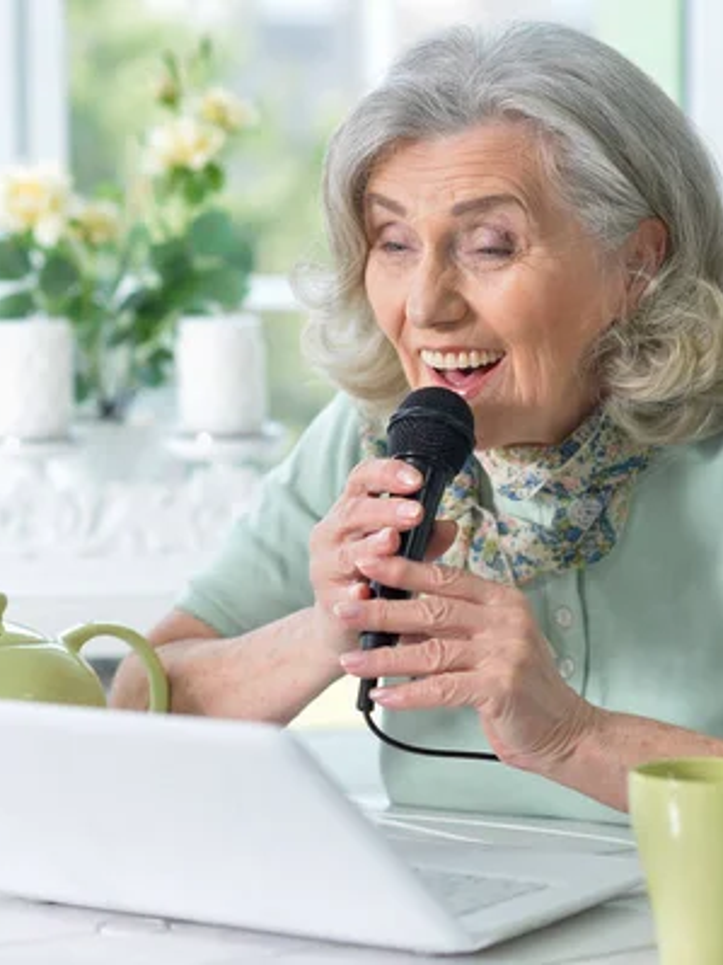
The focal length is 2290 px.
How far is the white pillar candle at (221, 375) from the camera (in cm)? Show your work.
Edge pixels: (225, 314), (225, 438)
Actual size ≈ 16.8 cm
Size in the image = 438 - 314 = 124 px
Depth = focal length · actual size / size in the image = 2290 · 16.8 / 124 = 310.3 cm
